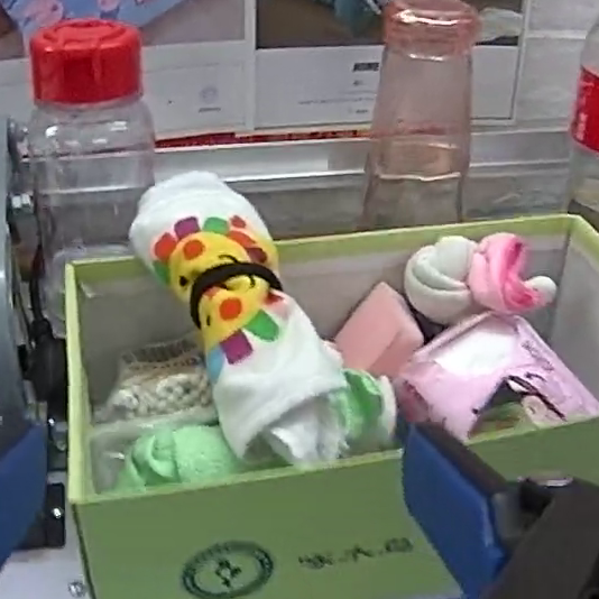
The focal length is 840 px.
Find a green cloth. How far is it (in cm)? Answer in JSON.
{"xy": [175, 459], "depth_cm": 31.0}
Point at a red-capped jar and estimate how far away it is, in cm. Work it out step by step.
Position in the image: (90, 151)
Edge pixels: (33, 180), (152, 168)
Apparent size = √((152 - 33)² + (180 - 168)²) = 120 px
Actual size ≈ 5.8 cm
Depth = focal length × actual size / apparent size = 840 × 5.8 / 120 = 40.6 cm
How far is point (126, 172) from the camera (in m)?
0.40
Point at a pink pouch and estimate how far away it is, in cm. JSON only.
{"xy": [499, 374], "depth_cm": 35.5}
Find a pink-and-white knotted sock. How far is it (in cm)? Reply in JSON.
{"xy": [467, 274], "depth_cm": 39.2}
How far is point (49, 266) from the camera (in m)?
0.42
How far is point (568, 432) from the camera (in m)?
0.28
